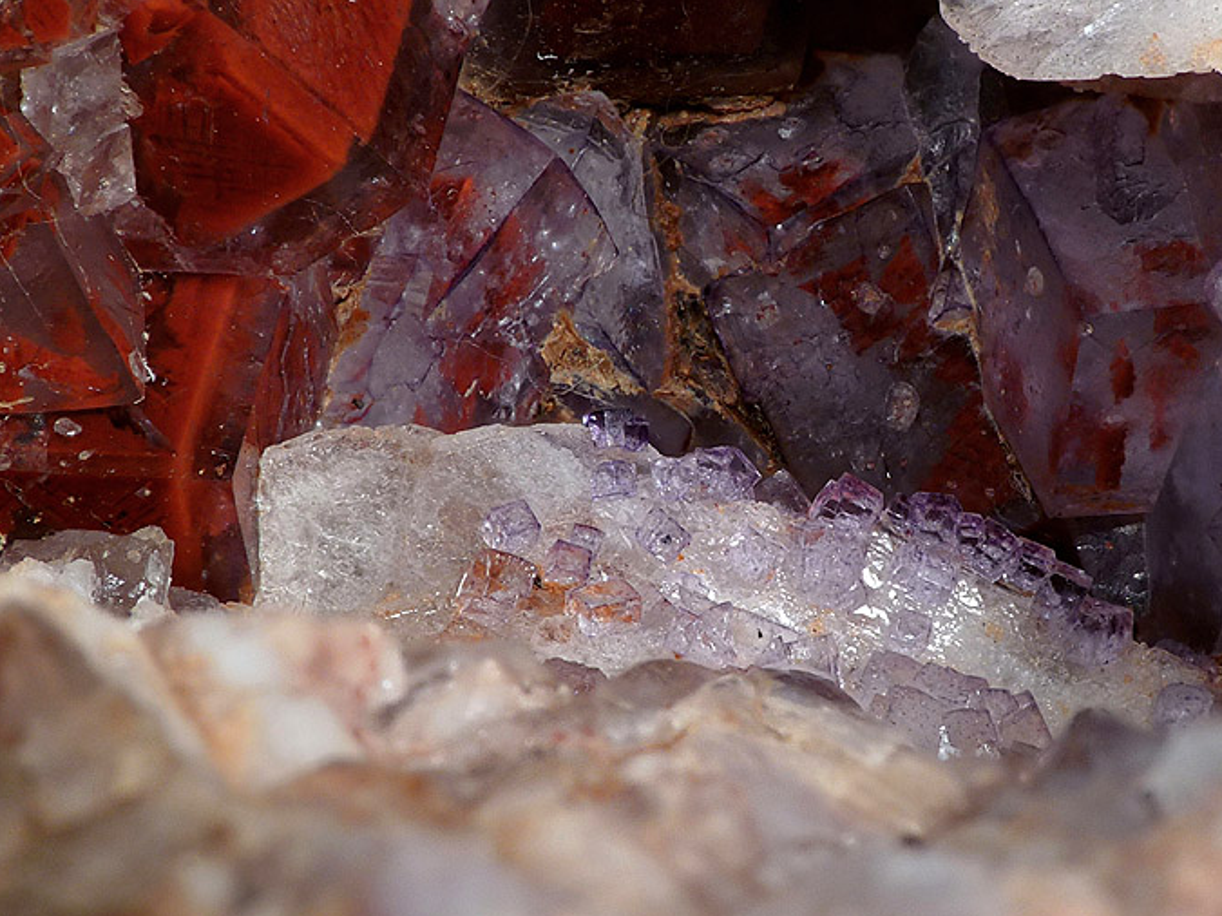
The camera is separated from the quartz crystal point at <670, 569> by 1.4 in.
The image puts the red crystal at <281, 13> at a depth of 1.4 in.
The red crystal at <281, 13> and the quartz crystal point at <670, 569> are 0.5 in apart.
